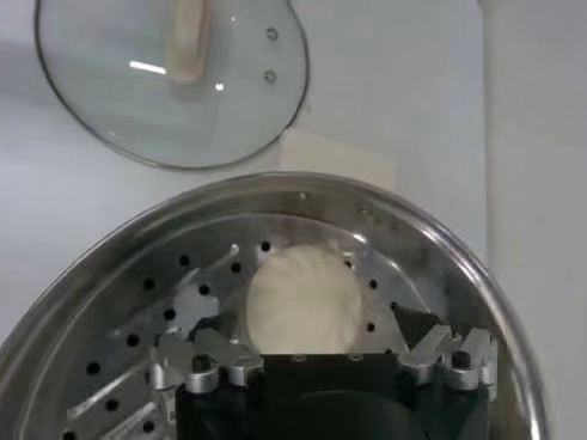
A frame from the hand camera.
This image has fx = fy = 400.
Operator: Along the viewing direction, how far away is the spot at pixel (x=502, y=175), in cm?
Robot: About 52.4 cm.
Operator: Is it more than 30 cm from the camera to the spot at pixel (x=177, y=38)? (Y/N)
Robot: Y.
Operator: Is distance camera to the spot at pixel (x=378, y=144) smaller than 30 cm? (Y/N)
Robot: N.
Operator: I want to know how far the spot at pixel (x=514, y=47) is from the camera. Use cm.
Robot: About 54.5 cm.
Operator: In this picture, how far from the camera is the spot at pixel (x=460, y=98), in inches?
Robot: About 21.5 in.
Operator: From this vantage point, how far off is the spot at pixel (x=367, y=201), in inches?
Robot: About 8.7 in.
